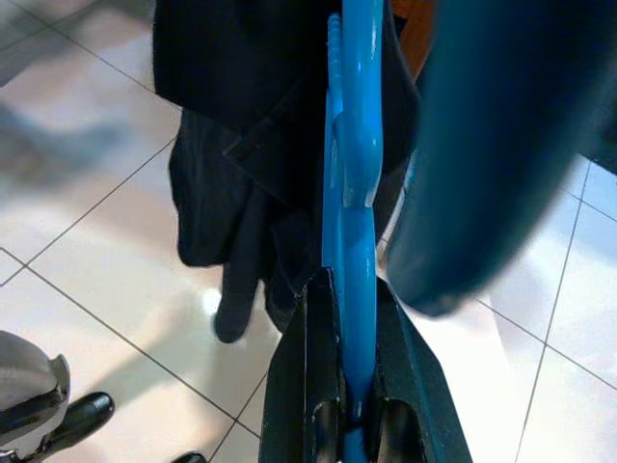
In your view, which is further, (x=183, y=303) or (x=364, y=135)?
(x=183, y=303)

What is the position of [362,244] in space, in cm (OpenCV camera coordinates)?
(1.0, 0.3, 7.1)

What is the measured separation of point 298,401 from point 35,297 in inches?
37.61

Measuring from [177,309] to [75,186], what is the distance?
39.8 cm

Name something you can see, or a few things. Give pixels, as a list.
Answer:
- dark cloth [242,192]

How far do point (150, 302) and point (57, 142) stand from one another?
0.49 metres

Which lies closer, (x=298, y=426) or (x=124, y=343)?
(x=298, y=426)

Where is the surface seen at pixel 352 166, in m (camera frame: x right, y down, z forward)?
(0.008, -0.011, 0.070)

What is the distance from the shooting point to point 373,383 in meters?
0.07

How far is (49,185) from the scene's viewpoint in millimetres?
927

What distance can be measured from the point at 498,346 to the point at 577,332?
8.26 inches

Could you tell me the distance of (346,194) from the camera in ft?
0.24

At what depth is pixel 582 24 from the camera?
0.09 metres

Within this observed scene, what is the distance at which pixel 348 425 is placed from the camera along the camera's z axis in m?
0.07

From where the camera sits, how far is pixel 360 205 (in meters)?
0.07

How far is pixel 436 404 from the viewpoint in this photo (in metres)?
0.07

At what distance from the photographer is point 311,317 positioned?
0.265 feet
